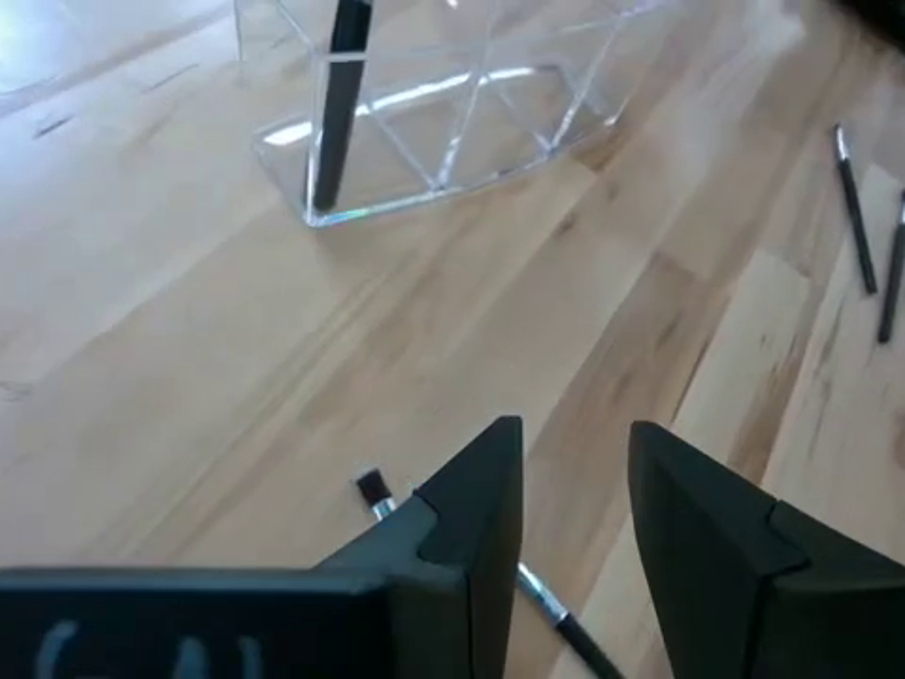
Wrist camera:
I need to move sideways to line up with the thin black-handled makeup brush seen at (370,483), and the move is 6.2 centimeters left.
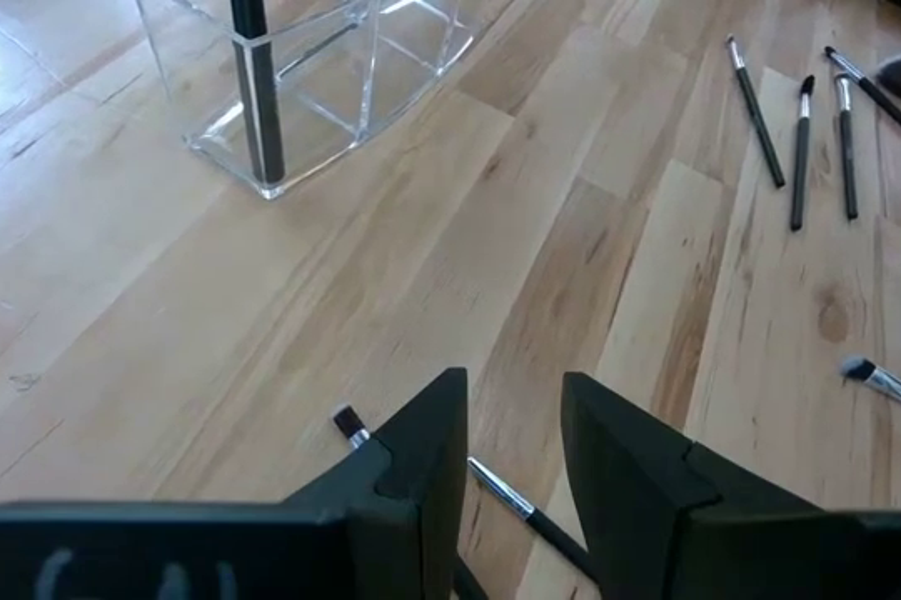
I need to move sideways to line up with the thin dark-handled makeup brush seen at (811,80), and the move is 23.0 centimeters right.
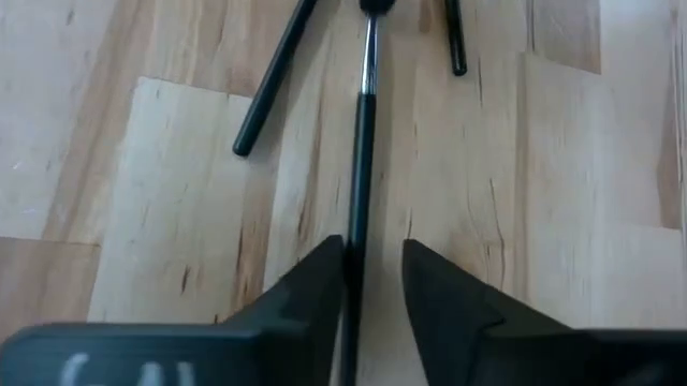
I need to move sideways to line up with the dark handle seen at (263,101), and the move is 3.2 centimeters left.
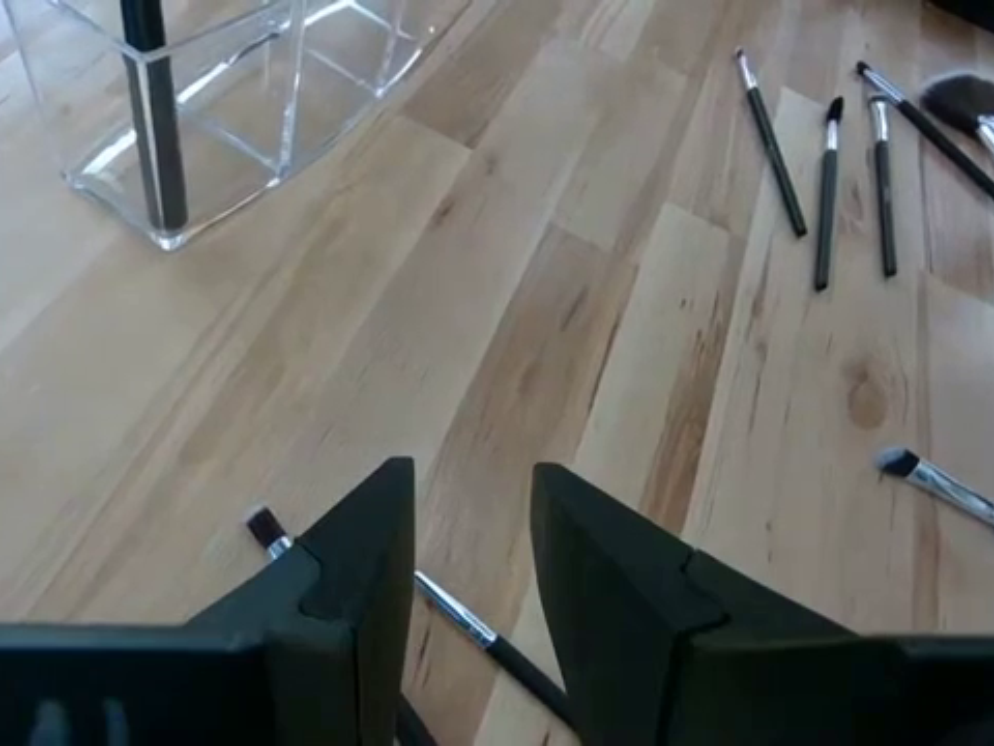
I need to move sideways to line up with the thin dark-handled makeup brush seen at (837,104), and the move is 22.8 centimeters right.
